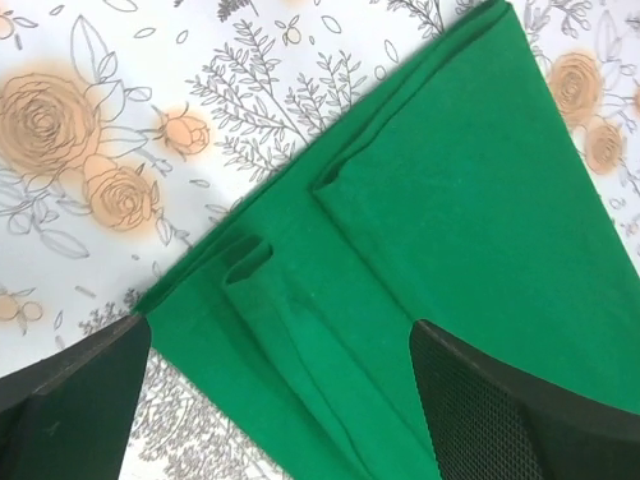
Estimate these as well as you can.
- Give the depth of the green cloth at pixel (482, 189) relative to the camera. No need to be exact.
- Approx. 11 inches
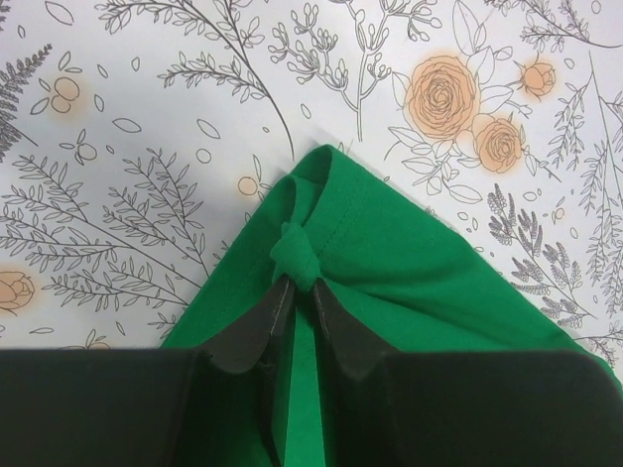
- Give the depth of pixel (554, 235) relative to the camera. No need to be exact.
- Approx. 9 inches
